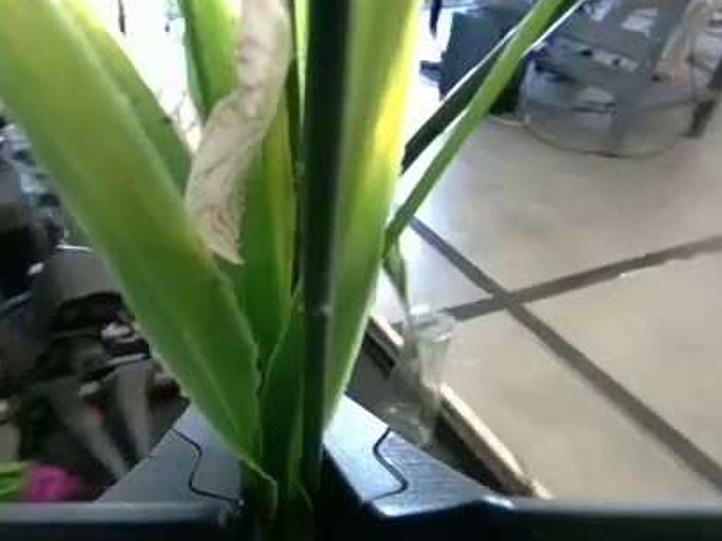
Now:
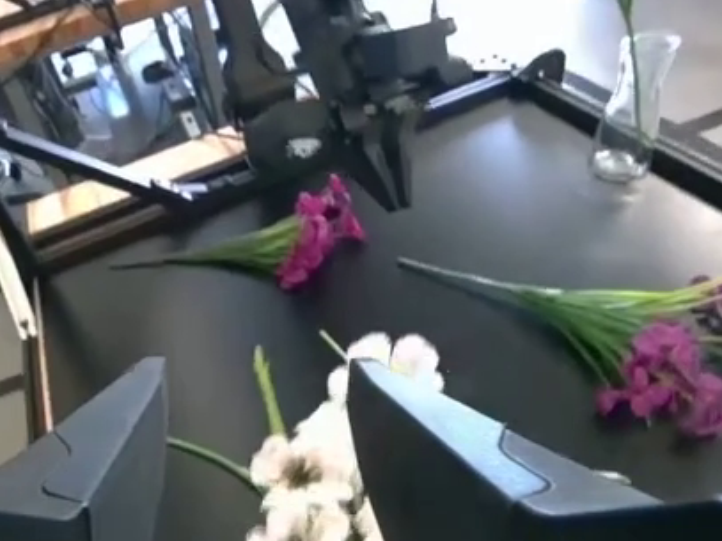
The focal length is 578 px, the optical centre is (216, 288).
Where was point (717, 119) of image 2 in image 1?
[536, 293]
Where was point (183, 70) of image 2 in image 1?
hidden
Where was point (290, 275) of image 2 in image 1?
hidden
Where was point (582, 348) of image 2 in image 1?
out of view
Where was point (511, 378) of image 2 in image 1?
out of view
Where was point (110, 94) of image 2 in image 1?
out of view
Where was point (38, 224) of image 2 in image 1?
out of view
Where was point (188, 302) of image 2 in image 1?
out of view
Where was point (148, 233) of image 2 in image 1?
out of view
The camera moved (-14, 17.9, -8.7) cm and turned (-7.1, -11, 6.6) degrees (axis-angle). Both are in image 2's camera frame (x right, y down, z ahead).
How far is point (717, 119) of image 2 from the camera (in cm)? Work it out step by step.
Same point in image 1: (536, 293)
Lens distortion: too large to triangulate
Depth: about 185.6 cm
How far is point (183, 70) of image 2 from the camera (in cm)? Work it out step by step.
Same point in image 1: hidden, so can't triangulate
Depth: about 247.3 cm
